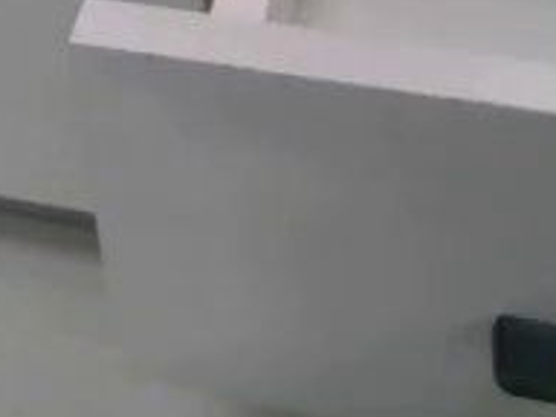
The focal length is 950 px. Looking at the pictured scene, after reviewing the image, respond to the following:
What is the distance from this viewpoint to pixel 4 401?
2.229 feet

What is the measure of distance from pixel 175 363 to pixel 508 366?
0.441 ft

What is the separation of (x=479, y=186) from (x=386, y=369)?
0.114m

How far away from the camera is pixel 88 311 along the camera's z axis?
2.376ft

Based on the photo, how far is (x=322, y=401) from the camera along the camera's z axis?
1.280ft

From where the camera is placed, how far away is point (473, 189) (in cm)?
26.4

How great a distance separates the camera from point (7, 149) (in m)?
0.630

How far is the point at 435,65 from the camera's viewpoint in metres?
0.240

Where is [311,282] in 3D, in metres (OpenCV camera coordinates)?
(0.009, 0.023, 0.316)

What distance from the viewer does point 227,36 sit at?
24.2 centimetres

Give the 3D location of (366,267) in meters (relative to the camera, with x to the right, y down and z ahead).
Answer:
(0.026, 0.018, 0.304)

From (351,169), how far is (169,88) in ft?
0.181

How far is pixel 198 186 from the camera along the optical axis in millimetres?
283

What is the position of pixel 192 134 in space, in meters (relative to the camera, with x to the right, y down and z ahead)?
(-0.025, -0.021, 0.262)

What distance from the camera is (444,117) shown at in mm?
242
